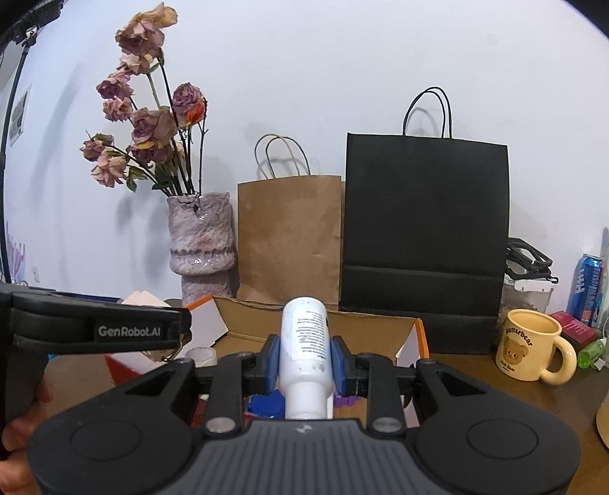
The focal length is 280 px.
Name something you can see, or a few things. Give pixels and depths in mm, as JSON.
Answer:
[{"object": "white bottle", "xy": [305, 347], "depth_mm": 123}]

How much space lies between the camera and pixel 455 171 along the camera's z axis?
342 mm

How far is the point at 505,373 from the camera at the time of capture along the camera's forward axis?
314 millimetres

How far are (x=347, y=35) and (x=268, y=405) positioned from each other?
2.099ft

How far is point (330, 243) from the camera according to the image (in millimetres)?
463

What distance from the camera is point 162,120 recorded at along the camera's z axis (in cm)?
35.4

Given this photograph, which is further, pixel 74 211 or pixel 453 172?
pixel 74 211

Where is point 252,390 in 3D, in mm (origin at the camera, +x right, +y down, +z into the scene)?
(-18, 40, 90)

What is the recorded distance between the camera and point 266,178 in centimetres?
53.7

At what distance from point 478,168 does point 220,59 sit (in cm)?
58.3

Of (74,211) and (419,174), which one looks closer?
(419,174)

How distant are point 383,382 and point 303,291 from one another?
405mm

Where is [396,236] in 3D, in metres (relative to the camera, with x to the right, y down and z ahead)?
(0.129, -0.055, 0.389)

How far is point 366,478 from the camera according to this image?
4.0cm

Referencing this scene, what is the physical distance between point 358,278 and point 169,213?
362 mm

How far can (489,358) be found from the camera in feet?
1.18

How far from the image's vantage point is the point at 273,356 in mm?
113

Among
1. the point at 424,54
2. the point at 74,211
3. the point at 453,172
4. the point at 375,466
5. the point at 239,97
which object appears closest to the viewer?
the point at 375,466
